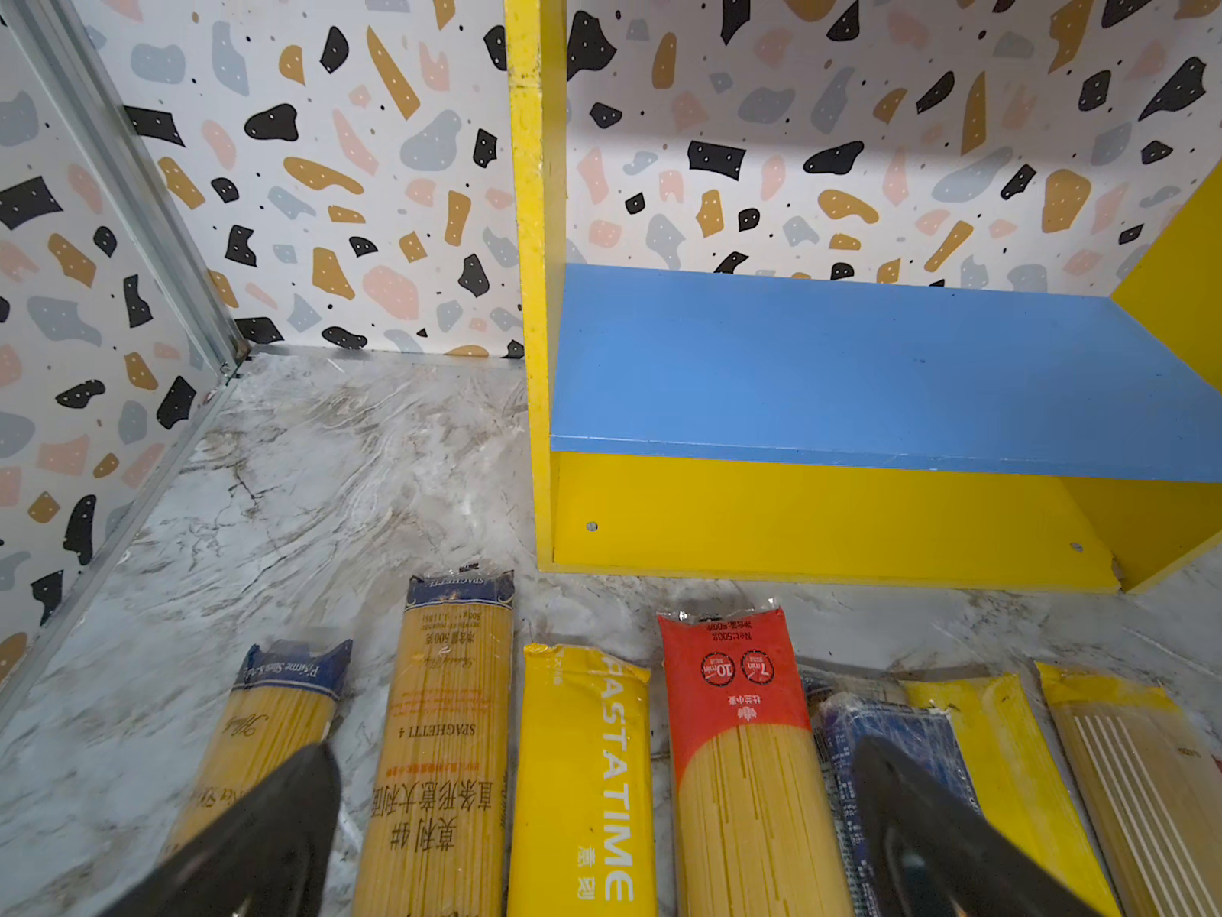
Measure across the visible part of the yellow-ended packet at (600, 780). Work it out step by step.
Actual size ≈ 8.0 cm
Edge pixels: (517, 780), (651, 780)
Apparent size = 651 - 517 = 134 px
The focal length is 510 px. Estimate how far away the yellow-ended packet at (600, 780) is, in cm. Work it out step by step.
Depth = focal length * actual size / apparent size = 510 * 8.0 / 134 = 30.4 cm
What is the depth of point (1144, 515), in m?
0.423
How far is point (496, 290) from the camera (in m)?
0.559
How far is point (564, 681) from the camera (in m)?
0.335
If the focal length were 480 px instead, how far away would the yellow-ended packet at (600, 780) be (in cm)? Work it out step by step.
Depth = focal length * actual size / apparent size = 480 * 8.0 / 134 = 28.7 cm
